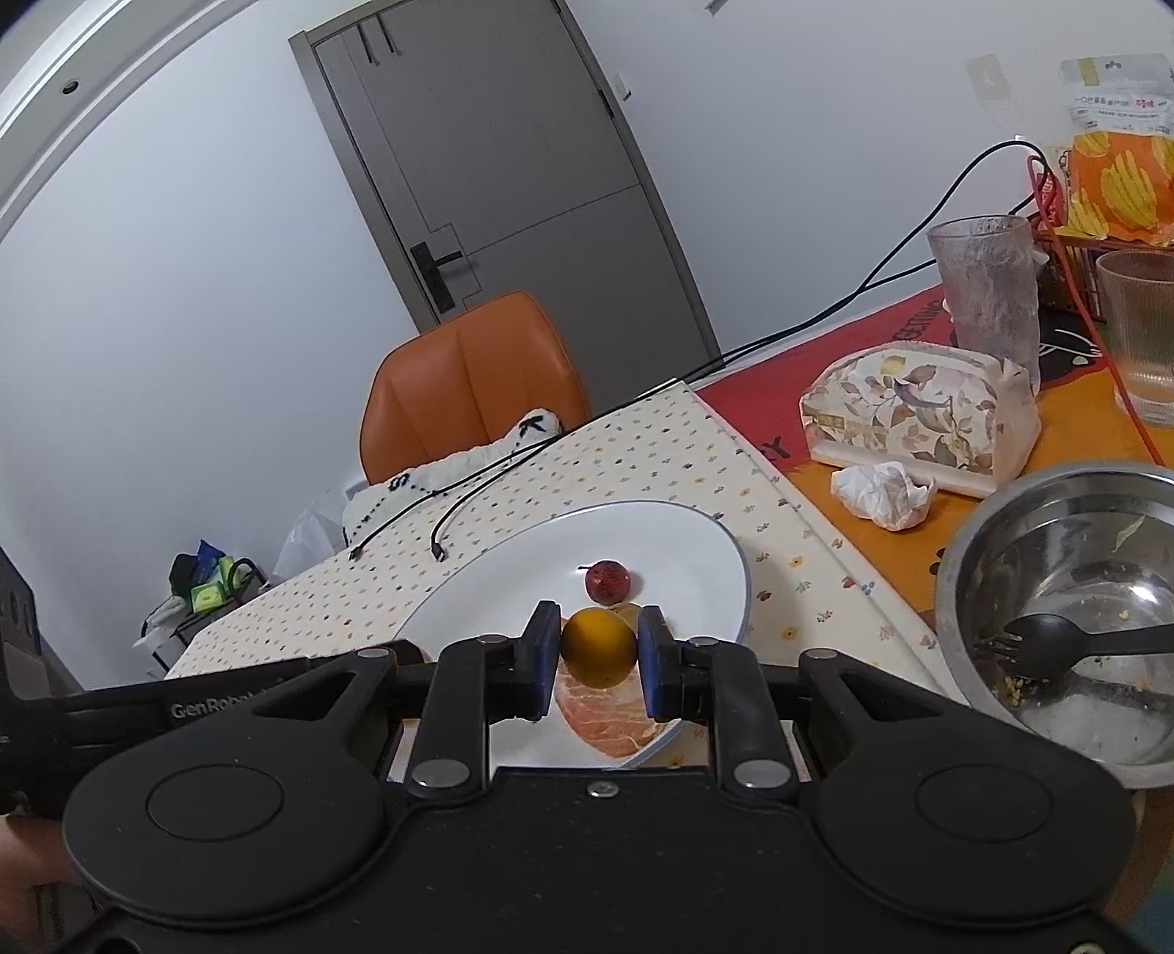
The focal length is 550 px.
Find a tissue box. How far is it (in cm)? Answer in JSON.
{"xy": [955, 415], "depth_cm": 24.1}
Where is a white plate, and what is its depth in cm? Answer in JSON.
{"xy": [687, 564], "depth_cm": 27.9}
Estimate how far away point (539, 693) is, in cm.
9.5
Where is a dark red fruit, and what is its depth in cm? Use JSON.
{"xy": [609, 584], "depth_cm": 29.7}
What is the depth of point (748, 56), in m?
0.79
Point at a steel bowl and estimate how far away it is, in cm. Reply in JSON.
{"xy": [1004, 564], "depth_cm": 17.2}
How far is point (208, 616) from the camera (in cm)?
160.8
